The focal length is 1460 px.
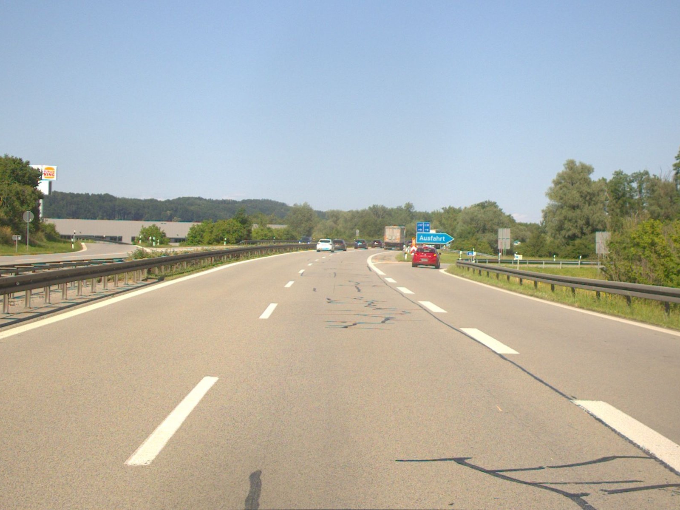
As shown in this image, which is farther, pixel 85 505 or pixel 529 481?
pixel 529 481

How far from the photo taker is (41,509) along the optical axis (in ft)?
26.8

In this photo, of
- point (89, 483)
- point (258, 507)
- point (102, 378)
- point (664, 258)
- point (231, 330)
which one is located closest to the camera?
point (258, 507)

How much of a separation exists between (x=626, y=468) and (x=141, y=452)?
3.36m

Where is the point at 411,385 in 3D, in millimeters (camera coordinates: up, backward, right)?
(-1362, -15301, 752)

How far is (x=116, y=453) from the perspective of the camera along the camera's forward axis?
10.2 meters

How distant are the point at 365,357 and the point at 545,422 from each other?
21.5ft

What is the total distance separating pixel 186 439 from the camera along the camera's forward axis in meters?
11.1

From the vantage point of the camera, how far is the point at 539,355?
65.5ft

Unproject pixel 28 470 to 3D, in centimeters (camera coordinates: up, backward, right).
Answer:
(-139, -948, -202)

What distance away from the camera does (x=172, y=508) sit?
324 inches

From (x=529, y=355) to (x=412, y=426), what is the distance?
816 centimetres

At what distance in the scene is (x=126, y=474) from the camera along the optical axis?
9.34 meters

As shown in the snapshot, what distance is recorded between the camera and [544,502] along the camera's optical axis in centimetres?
860

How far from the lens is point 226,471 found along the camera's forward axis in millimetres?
9550

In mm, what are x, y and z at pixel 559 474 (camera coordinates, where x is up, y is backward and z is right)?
(-1444, -9646, 1450)

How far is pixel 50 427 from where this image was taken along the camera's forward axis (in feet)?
37.6

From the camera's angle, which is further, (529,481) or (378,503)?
(529,481)

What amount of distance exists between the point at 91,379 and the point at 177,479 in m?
6.35

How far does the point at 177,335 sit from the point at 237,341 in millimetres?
1176

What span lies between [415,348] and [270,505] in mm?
12074

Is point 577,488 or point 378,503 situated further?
point 577,488

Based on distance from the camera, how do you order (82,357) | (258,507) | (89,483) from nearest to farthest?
(258,507), (89,483), (82,357)
